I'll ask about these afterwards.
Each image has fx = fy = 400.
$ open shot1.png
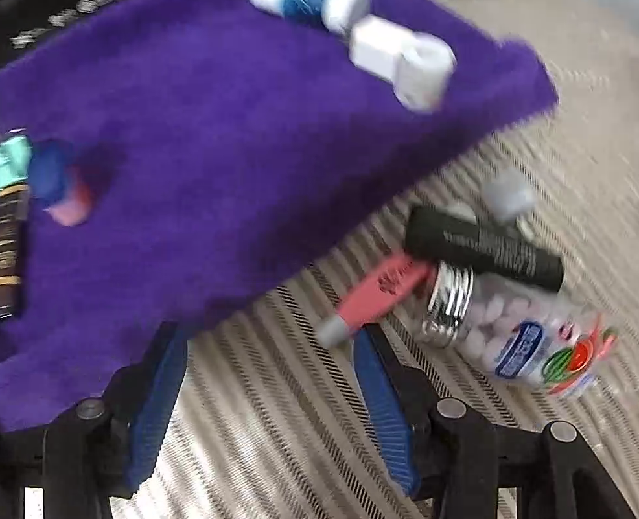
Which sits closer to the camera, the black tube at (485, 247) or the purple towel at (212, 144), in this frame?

The black tube

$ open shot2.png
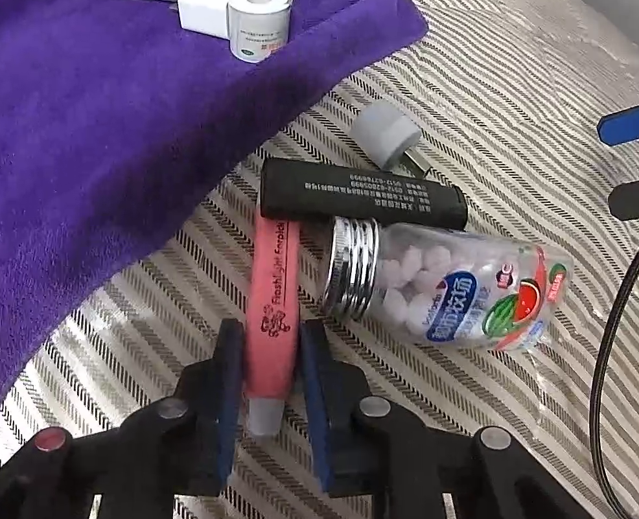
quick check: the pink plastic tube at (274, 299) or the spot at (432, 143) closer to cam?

The pink plastic tube at (274, 299)

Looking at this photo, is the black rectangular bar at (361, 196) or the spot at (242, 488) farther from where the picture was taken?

The black rectangular bar at (361, 196)

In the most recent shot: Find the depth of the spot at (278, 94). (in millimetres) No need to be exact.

138 millimetres

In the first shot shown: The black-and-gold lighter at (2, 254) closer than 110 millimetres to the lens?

No

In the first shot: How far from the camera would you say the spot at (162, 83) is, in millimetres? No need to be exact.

208 millimetres

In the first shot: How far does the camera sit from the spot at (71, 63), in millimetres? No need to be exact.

203 millimetres

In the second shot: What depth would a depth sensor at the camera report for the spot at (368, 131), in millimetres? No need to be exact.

145 millimetres

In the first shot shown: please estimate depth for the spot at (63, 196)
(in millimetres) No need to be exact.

146 millimetres

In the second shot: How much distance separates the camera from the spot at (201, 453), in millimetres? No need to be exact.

70 millimetres

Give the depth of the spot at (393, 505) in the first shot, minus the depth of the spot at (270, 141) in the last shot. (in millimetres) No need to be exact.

-31 millimetres

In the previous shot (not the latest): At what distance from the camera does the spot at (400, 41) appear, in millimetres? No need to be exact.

189 millimetres

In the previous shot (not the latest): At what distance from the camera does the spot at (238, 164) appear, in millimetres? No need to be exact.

184 millimetres

